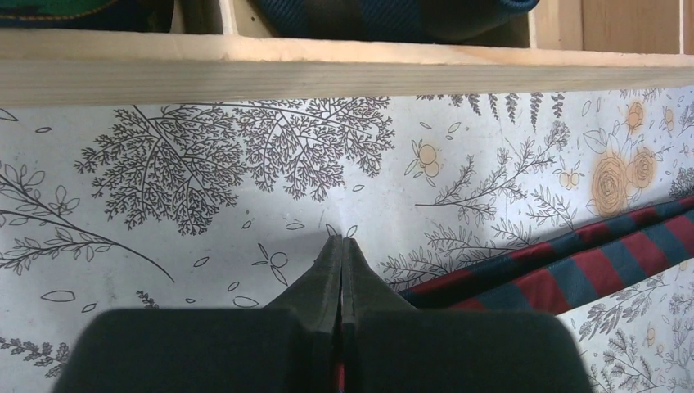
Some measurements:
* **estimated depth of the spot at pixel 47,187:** 111 mm
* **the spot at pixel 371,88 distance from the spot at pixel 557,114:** 138 mm
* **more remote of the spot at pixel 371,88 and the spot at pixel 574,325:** the spot at pixel 574,325
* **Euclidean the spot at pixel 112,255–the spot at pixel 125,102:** 51 mm
